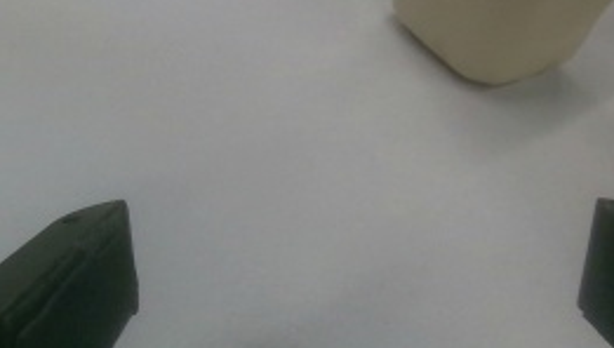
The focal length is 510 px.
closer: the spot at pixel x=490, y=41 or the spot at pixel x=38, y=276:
spot at pixel x=38, y=276
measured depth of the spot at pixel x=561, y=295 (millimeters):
170
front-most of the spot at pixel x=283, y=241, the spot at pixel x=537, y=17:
spot at pixel x=283, y=241
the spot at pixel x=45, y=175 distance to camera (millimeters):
165
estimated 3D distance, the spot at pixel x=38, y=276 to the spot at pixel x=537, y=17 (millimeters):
210
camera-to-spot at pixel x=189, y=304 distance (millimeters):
144
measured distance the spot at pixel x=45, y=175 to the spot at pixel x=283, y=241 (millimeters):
80
